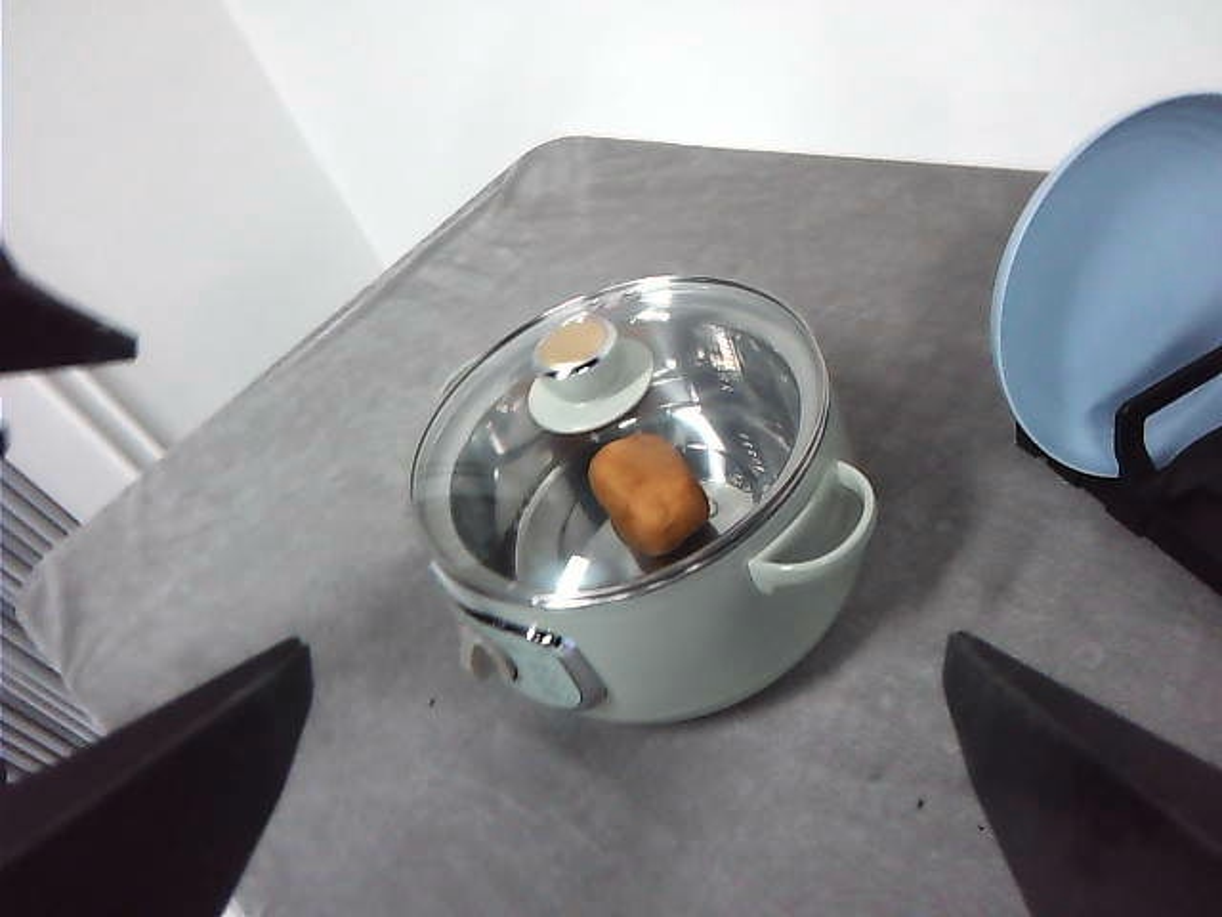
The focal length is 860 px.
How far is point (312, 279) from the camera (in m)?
1.653
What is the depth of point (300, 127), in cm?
154.0
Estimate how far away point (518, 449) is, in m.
0.555
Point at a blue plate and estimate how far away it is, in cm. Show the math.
Pixel: (1110, 276)
Opposite edges: (1106, 128), (1106, 474)
Size in the image = 474 - 128 = 346 px
Physical size ≈ 18.1 cm
Depth = focal length * physical size / size in the image = 860 * 18.1 / 346 = 45.0 cm
